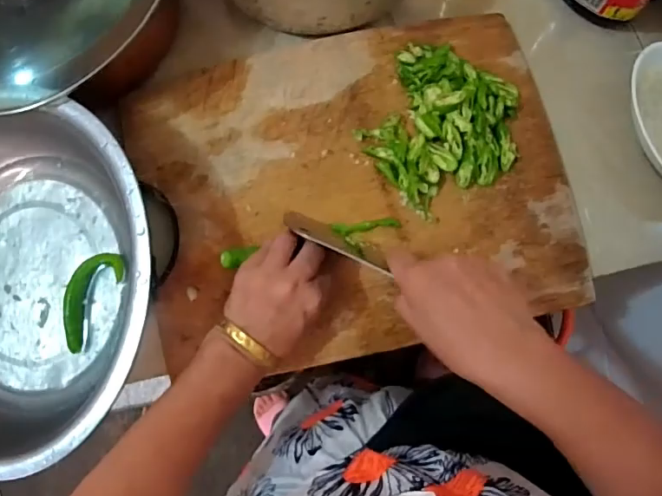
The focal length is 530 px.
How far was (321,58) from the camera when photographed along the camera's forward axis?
1.581 feet

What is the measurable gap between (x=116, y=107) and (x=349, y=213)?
245mm

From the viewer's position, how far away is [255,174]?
0.465m

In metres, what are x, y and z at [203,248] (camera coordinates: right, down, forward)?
(-0.112, 0.000, 0.459)

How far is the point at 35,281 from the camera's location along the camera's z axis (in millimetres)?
465

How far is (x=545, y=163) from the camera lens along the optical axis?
46.2 centimetres

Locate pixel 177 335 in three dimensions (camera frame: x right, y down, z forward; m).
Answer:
(-0.134, 0.075, 0.447)

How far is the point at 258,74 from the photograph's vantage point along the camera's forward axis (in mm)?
480

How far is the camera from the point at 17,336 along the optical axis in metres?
0.455

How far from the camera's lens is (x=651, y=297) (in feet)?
2.403

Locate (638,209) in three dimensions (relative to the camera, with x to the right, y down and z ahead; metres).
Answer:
(0.315, -0.052, 0.480)

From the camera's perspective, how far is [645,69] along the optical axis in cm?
46.7

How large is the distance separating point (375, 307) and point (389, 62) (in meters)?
0.228

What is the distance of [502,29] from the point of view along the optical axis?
48.8 centimetres
